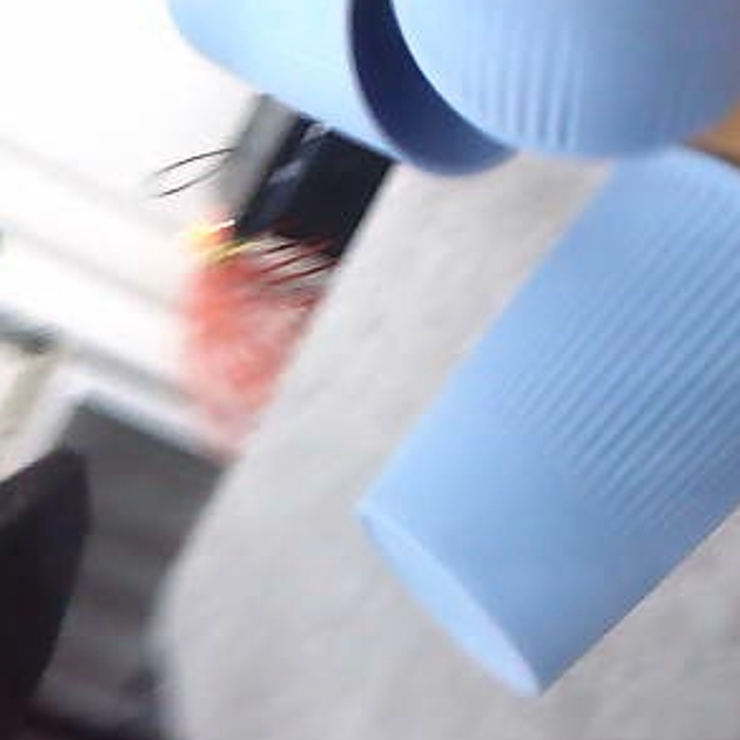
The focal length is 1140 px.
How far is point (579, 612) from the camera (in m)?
0.240
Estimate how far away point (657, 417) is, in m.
0.243
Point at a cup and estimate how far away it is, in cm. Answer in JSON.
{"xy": [695, 327], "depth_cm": 24.8}
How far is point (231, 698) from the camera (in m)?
0.686
